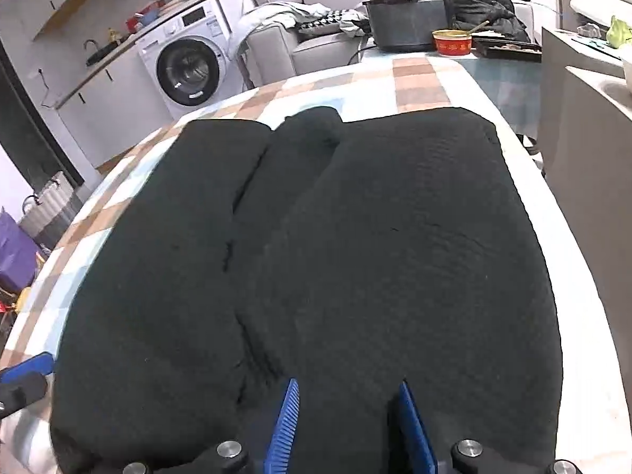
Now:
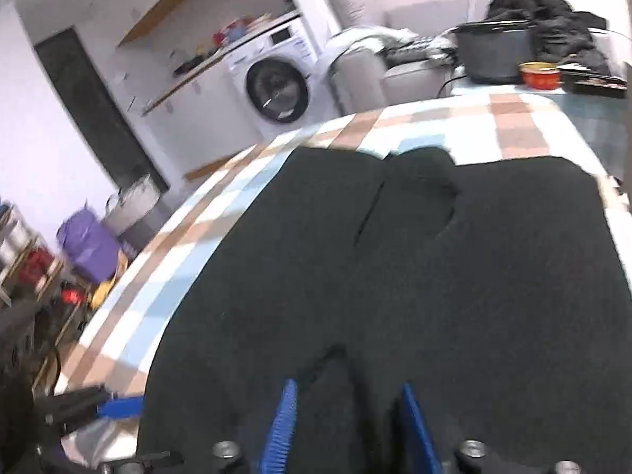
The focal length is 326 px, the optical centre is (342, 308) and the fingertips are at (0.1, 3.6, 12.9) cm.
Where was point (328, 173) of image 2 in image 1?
[217, 142]
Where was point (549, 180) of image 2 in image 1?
[441, 127]
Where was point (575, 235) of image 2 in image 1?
[469, 180]
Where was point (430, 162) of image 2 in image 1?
[316, 120]
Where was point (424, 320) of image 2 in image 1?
[313, 281]
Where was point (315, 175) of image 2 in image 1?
[205, 145]
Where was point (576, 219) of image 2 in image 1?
[471, 164]
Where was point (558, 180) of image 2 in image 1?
[451, 127]
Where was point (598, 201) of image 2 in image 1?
[495, 146]
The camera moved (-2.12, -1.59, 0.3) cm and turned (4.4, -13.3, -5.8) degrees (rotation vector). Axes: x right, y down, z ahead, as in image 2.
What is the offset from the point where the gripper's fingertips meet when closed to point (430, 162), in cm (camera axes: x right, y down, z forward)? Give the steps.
Match in image 1: (316, 120)
Lens distortion: too large to triangulate
Depth by eye ≈ 28.6 cm
Right of the camera ≈ 8.5 cm
Down from the camera ≈ -14.1 cm
Offset = (right, down, depth) - fingertips = (8.5, -14.1, 28.6) - (0.1, 3.6, 12.9) = (8.4, -17.7, 15.7) cm
Between the fingers? no
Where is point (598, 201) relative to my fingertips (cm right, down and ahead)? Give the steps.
Match in image 1: (495, 146)
Lens distortion: significant, but it mostly cancels in the depth
Without the rotation = (495, 146) rotated by (-4.4, 13.3, 5.8) degrees = (610, 176)
Disparity in y = 176 - 201 = -25 px
Pixels from centre = 176 - 308 = -132 px
Depth = (focal length × move down - pixels from centre × move ahead) / disparity = (326 × (-1.59) - (-132) × 0.3) / (-25) = (-518.34 - (-39.6)) / (-25) = -478.74 / (-25) = 19.1 cm
Right of the camera ≈ 20.5 cm
Down from the camera ≈ -8.6 cm
Offset = (right, down, depth) - fingertips = (20.5, -8.6, 19.1) - (0.1, 3.6, 12.9) = (20.4, -12.2, 6.2) cm
Between the fingers? no
